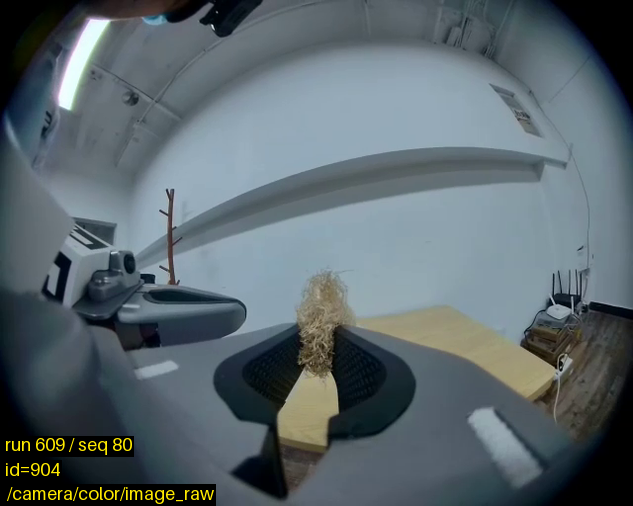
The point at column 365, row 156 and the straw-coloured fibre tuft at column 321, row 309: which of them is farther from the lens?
the point at column 365, row 156
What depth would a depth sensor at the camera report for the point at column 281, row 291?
31.8 in
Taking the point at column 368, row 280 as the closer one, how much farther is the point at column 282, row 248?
4.4 in
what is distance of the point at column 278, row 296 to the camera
31.9 in
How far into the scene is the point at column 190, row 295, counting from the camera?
4.8 in
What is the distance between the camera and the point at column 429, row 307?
24.1 in
